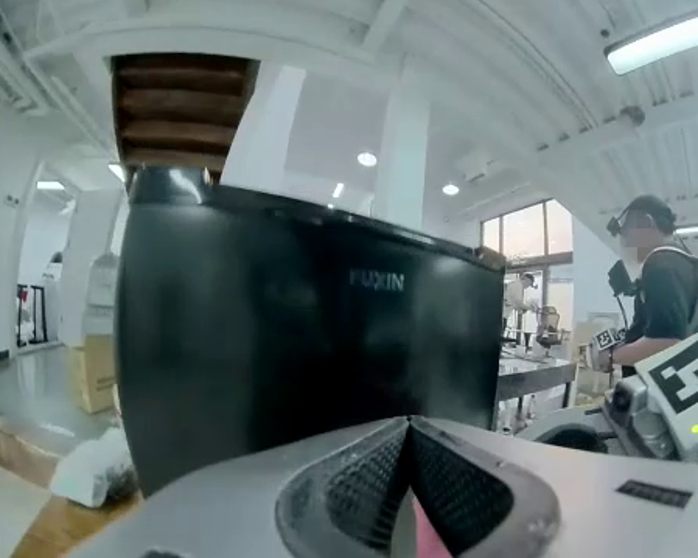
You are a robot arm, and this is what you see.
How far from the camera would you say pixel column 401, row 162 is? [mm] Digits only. 1281
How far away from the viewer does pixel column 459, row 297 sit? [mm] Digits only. 266
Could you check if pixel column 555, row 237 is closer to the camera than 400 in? yes
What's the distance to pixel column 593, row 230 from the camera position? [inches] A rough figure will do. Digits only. 94
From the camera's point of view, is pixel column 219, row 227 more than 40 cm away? no
